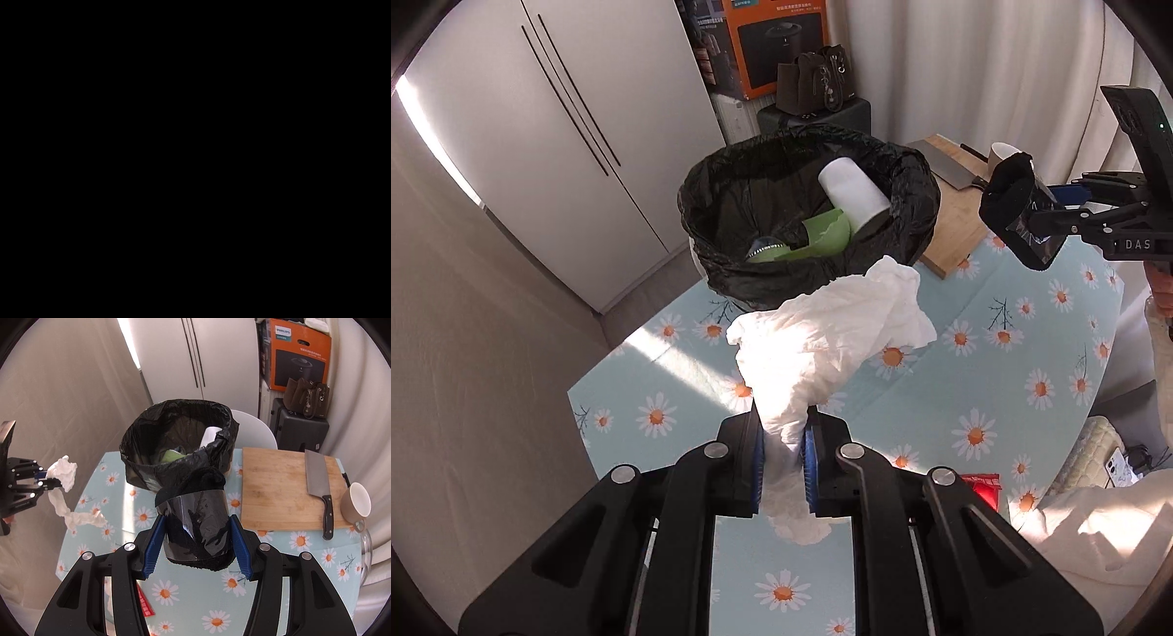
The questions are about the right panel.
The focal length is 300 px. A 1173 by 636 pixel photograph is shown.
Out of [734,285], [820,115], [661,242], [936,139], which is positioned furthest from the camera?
[661,242]

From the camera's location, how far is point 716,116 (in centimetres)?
112.4

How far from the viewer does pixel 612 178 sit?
996mm

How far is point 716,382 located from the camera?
388 millimetres

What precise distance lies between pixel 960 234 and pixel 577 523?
534 millimetres

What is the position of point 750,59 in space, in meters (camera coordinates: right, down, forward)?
(-0.106, -0.883, 0.743)

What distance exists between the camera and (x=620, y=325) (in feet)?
4.52

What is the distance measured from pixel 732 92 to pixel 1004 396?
4.007ft

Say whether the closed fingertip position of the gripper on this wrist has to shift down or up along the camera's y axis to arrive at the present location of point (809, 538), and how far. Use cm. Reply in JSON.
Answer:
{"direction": "down", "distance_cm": 5.7}

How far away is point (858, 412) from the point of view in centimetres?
34.1

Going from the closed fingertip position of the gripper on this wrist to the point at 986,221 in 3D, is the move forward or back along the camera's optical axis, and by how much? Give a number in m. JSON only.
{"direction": "forward", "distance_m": 0.053}

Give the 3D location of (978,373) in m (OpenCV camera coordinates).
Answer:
(0.260, 0.073, 0.330)

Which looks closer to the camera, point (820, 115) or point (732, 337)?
point (732, 337)

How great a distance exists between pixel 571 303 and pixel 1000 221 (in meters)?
1.49

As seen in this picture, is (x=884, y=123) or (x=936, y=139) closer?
(x=936, y=139)

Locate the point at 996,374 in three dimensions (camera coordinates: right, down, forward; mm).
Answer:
(288, 75, 324)

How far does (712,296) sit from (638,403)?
0.649 feet

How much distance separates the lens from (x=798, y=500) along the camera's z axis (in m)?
0.11

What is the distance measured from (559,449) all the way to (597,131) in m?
1.07

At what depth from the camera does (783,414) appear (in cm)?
9.8

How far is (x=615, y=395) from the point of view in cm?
40.3

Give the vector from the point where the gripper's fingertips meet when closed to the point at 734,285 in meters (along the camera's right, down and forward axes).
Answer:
(-0.043, -0.065, 0.146)

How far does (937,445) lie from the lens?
0.30 m

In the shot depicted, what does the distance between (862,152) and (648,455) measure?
479 millimetres

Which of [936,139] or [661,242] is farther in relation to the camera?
[661,242]

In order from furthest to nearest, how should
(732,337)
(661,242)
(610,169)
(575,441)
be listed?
(661,242) → (610,169) → (575,441) → (732,337)

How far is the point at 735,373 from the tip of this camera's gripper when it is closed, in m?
0.27
